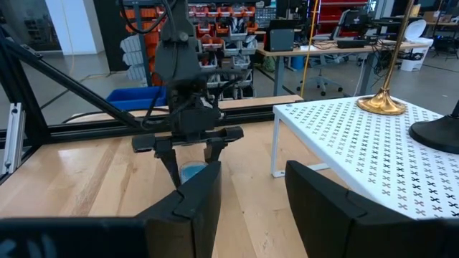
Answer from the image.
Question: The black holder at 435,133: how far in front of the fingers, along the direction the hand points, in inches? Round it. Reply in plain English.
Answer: 6 in along the approach axis.

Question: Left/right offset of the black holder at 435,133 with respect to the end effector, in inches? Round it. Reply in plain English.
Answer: Just about 9 in right.

